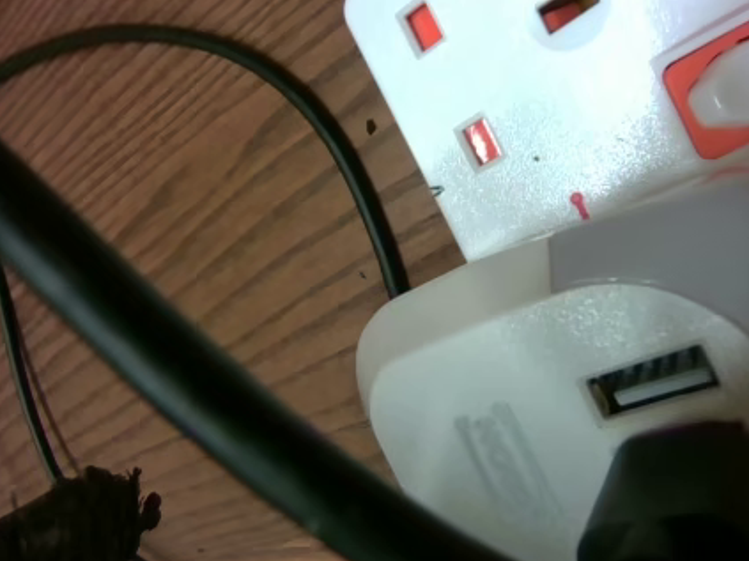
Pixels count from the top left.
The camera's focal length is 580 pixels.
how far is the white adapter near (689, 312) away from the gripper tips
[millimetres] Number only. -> 56
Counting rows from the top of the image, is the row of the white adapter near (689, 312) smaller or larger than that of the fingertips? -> smaller
